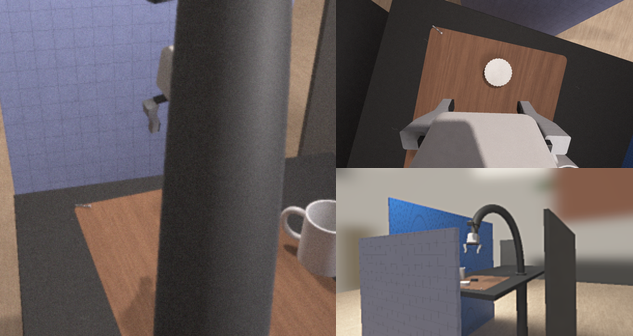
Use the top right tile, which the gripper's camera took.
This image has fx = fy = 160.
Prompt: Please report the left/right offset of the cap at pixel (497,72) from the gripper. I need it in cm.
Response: 2.3 right

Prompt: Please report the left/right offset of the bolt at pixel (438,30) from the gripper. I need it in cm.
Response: 10.5 left

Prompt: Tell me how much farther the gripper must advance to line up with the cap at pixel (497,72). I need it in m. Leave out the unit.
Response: 0.174

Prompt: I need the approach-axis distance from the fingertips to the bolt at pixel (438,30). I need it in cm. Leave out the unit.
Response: 21.3

